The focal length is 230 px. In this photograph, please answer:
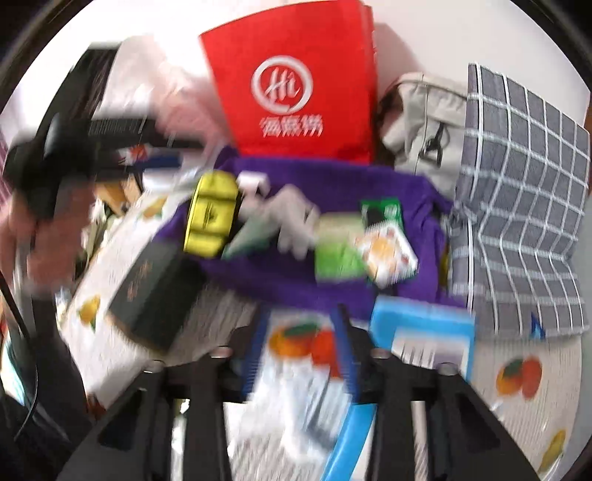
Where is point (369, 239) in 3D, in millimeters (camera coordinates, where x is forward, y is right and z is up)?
(232, 72, 12)

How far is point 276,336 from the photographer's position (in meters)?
0.215

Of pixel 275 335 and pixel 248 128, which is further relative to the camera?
pixel 248 128

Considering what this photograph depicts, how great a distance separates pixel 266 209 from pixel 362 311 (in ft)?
0.494

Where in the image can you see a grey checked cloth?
(518, 204)

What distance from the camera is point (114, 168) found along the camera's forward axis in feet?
0.506

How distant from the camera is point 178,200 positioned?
382 millimetres

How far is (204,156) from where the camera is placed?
356 mm

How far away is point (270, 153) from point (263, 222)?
0.512ft

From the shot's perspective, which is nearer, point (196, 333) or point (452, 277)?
point (452, 277)

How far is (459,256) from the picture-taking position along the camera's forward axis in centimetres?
20.1

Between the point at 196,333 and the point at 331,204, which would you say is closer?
the point at 196,333

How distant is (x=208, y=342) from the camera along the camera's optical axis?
21.9cm

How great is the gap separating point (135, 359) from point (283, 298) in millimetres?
215

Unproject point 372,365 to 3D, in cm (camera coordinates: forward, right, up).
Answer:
(7.2, 2.6, -4.1)

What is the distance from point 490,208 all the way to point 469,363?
18.5 cm

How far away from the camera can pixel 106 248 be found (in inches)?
13.84

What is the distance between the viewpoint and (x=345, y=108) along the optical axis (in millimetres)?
248
